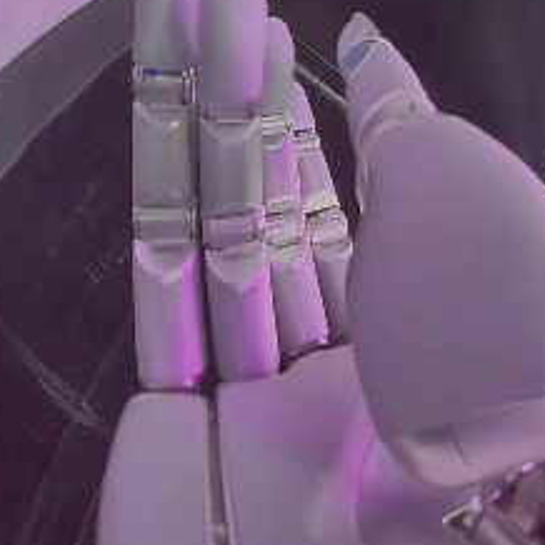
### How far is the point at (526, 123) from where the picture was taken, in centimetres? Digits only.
82.1

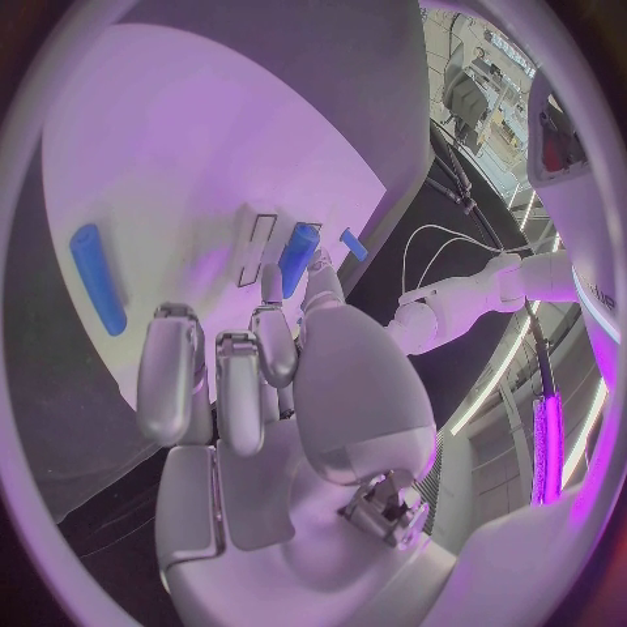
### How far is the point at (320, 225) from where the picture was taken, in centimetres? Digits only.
15.2

